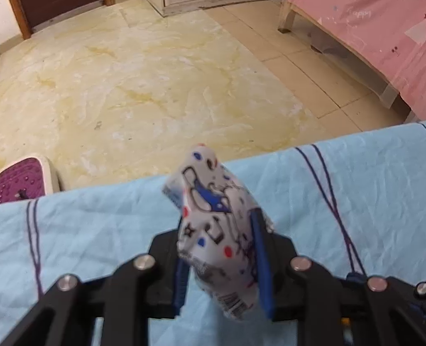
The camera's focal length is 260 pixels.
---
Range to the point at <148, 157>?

41.6 inches

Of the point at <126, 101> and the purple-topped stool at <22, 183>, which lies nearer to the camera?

the purple-topped stool at <22, 183>

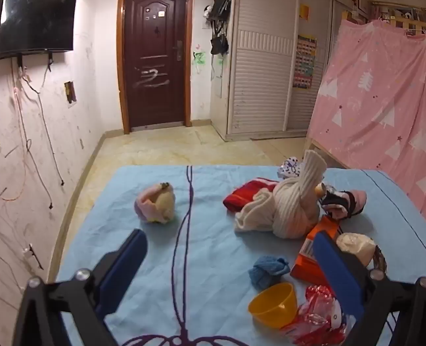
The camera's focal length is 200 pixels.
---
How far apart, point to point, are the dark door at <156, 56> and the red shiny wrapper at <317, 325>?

103.5 inches

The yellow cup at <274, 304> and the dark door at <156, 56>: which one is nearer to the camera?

the yellow cup

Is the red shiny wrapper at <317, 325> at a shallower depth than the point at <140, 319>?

yep

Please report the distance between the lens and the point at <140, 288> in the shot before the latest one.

2.8 inches

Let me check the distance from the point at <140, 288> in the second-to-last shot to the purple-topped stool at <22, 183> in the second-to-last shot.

42.5 inches

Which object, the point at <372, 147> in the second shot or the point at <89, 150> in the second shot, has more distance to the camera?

the point at <89, 150> in the second shot

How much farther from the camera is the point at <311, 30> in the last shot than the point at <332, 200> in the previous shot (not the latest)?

62.4 inches

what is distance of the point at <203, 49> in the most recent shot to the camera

84.5 inches

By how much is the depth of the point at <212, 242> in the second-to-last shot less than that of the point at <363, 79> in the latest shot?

42.0 inches

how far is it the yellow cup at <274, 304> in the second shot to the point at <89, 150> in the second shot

85.2 inches

